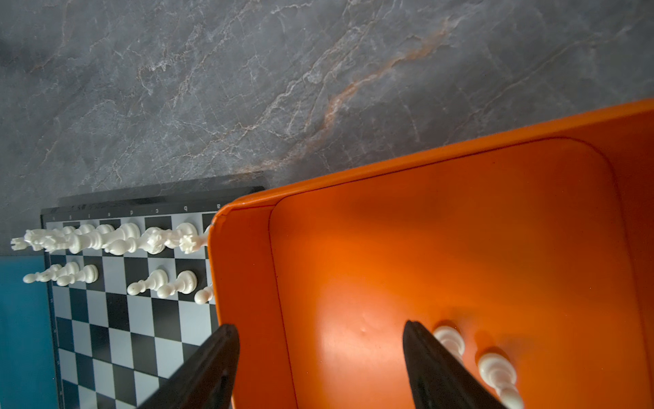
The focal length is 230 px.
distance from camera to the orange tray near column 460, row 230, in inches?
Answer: 4.8 inches
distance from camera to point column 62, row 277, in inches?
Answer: 7.7 inches
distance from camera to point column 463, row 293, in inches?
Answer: 4.9 inches
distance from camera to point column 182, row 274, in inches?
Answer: 6.7 inches
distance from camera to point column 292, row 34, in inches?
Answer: 6.1 inches
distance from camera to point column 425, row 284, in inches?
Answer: 5.1 inches
